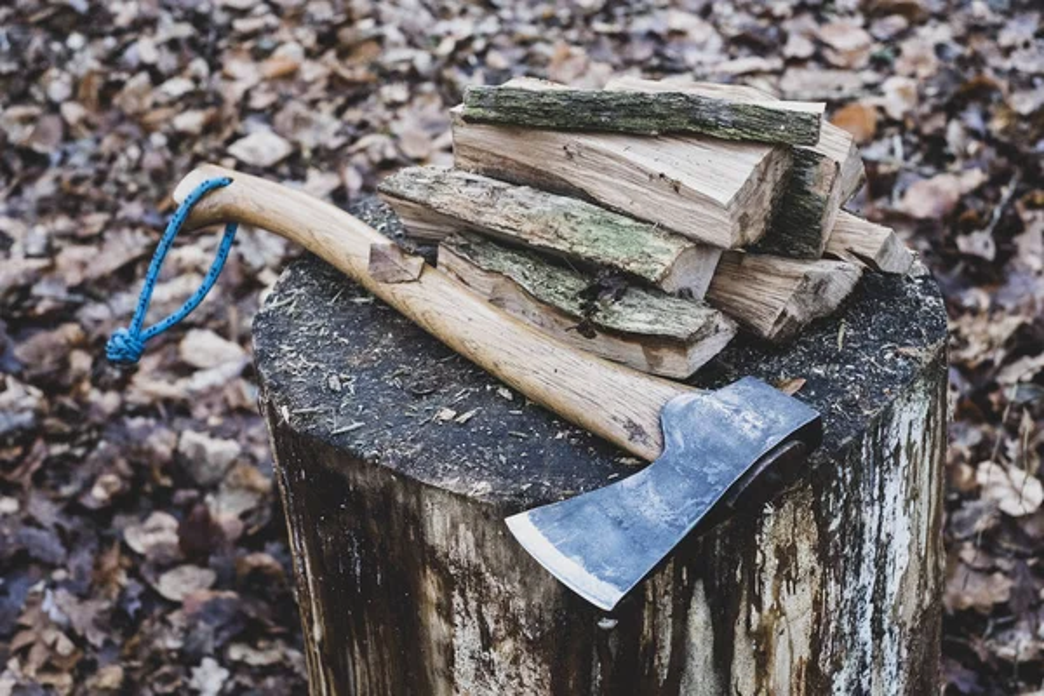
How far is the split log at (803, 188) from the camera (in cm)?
100.1
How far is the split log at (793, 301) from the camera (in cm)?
101.0
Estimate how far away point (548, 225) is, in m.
1.008
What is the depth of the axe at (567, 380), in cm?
91.1
